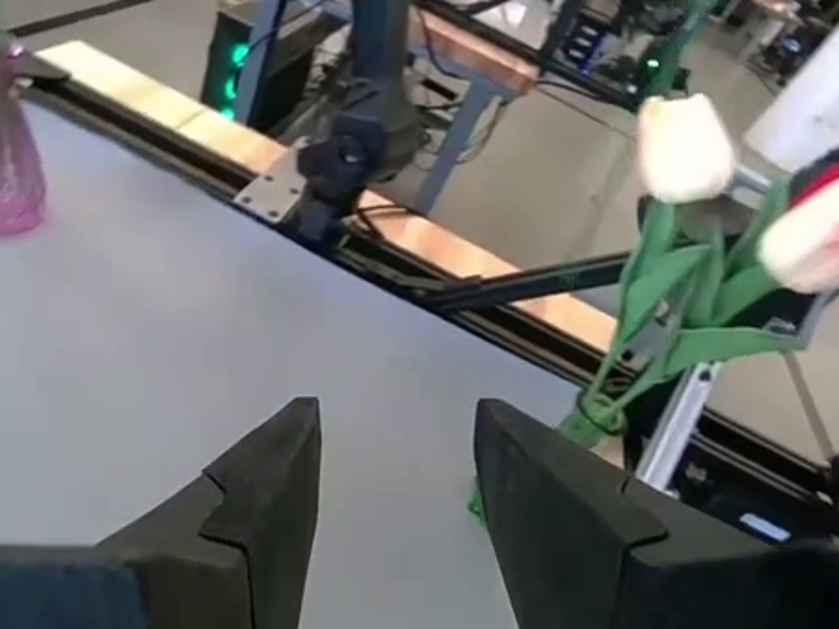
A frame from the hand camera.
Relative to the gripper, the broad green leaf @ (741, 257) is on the right.
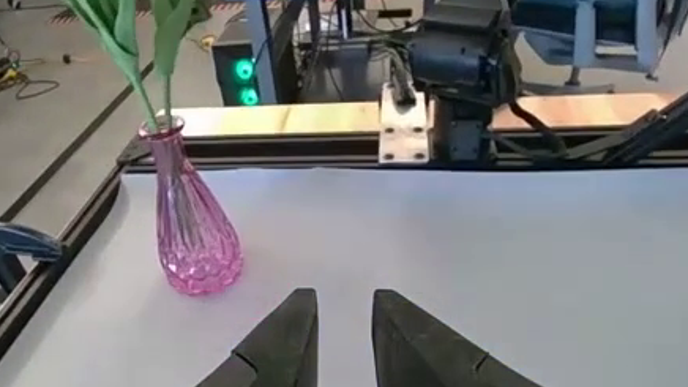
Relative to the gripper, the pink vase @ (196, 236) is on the left.
